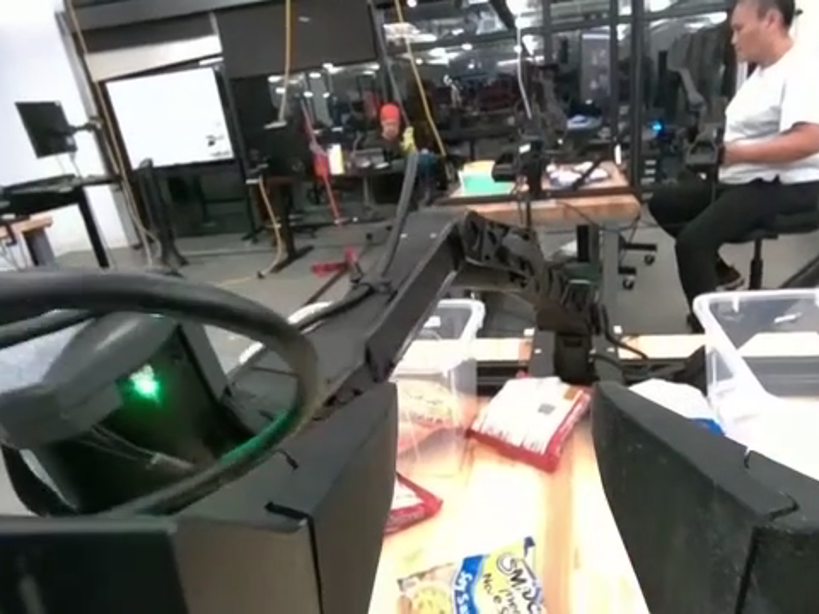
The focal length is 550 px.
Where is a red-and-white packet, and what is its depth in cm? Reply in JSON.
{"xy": [529, 417], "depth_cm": 65.1}
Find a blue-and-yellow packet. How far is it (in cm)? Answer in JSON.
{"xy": [483, 585], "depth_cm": 47.5}
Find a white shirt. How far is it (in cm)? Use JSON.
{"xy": [787, 96], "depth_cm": 179.8}
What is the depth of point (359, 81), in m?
4.456
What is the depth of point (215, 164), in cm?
516.7
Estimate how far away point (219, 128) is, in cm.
508.1
